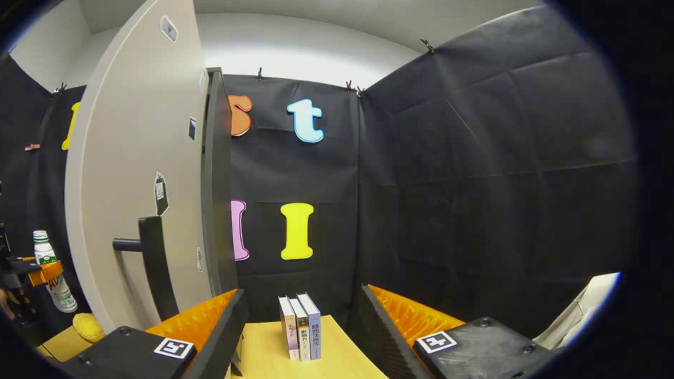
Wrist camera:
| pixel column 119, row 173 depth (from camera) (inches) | 4.0 |
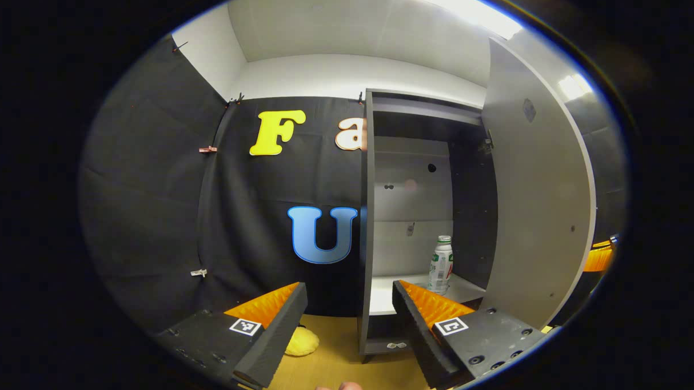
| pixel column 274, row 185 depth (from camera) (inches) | 32.8 |
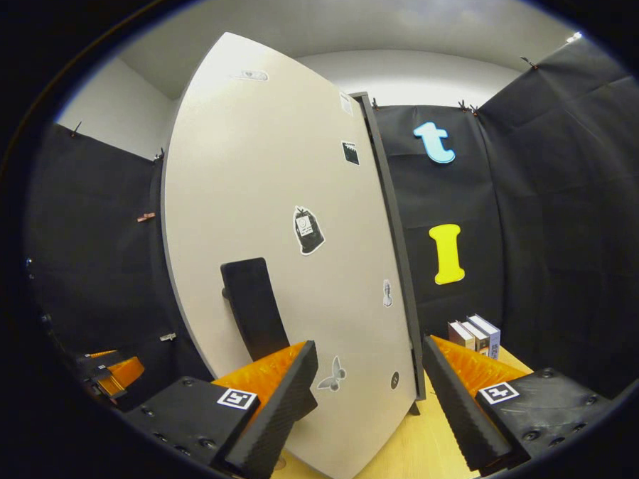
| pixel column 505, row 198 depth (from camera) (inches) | 30.1 |
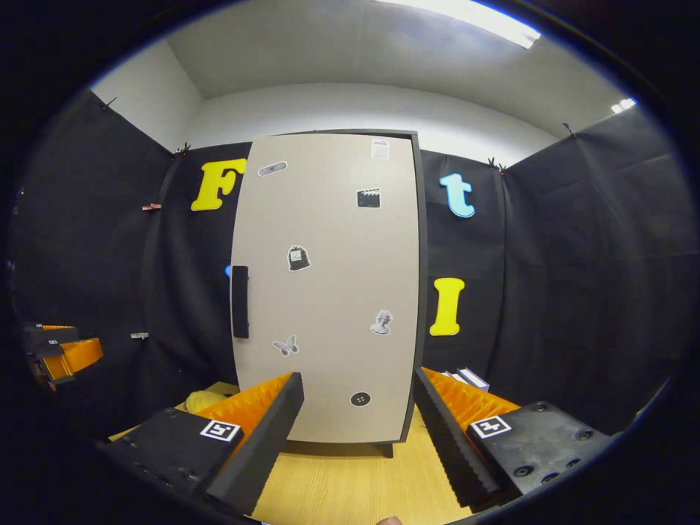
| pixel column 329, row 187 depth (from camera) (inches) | 15.8 |
